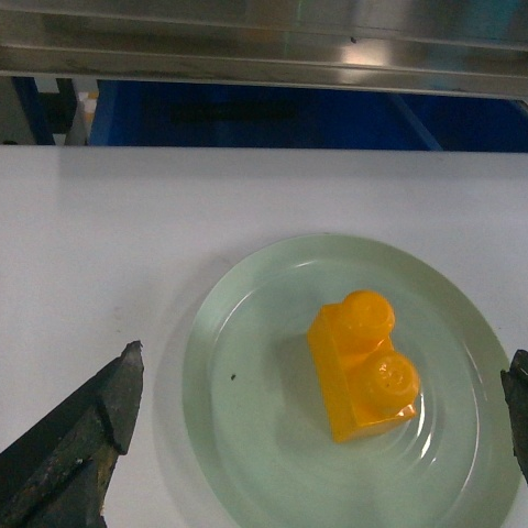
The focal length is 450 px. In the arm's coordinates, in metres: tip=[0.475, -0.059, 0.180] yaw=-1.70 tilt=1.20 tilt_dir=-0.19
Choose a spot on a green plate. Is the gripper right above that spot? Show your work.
Green plate: at (250, 440)
Where the gripper would land: (263, 498)
Error right in the image ≈ -0.007 m
Error up in the image ≈ 0.025 m
Image right, in the arm's axes = (cos(yaw), sin(yaw)) = (cos(-1.70), sin(-1.70)) = (-0.129, -0.992)
Image up, in the arm's axes = (-sin(yaw), cos(yaw)) = (0.992, -0.129)
Move = error right × image right + error up × image up = -0.007 × (-0.129, -0.992) + 0.025 × (0.992, -0.129) = (0.026, 0.004) m
New position = tip + move = (0.475, -0.059) + (0.026, 0.004) = (0.501, -0.055) m
Length of the move = √(0.026² + 0.004²) = 0.026 m
Lined up (within 0.02 m)? 0.026 ≥ 0.02, so no
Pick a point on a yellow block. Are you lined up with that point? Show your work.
Yellow block: at (362, 369)
Where the gripper would land: (263, 498)
Error right in the image ≈ 0.040 m
Error up in the image ≈ 0.046 m
Image right, in the arm's axes = (cos(yaw), sin(yaw)) = (cos(-1.70), sin(-1.70)) = (-0.129, -0.992)
Image up, in the arm's axes = (-sin(yaw), cos(yaw)) = (0.992, -0.129)
Move = error right × image right + error up × image up = 0.040 × (-0.129, -0.992) + 0.046 × (0.992, -0.129) = (0.040, -0.046) m
New position = tip + move = (0.475, -0.059) + (0.040, -0.046) = (0.515, -0.105) m
Length of the move = √(0.040² + (-0.046)²) = 0.061 m
Lined up (within 0.02 m)? 0.061 ≥ 0.02, so no
